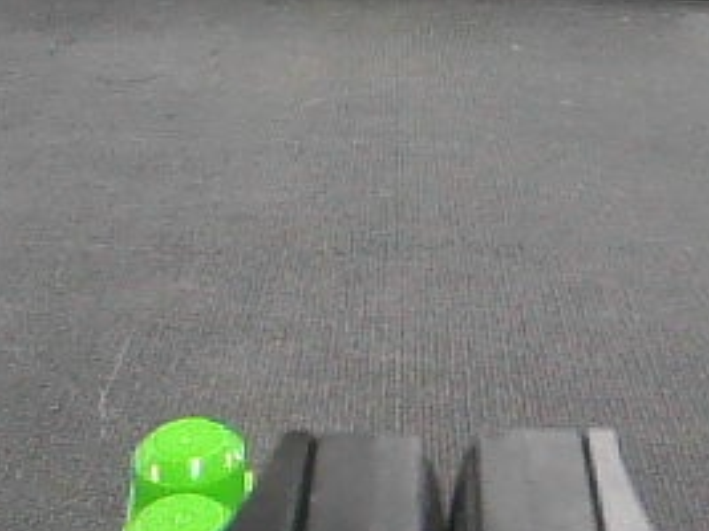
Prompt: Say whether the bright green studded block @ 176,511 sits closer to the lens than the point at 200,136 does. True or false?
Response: True.

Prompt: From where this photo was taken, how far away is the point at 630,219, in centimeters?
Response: Approx. 57.8 cm.

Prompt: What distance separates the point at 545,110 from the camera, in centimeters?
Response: Approx. 71.4 cm.

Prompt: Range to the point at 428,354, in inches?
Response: Approx. 18.3 in.

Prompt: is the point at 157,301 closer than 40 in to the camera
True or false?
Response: True.

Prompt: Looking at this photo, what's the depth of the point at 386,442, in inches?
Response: Approx. 4.3 in.

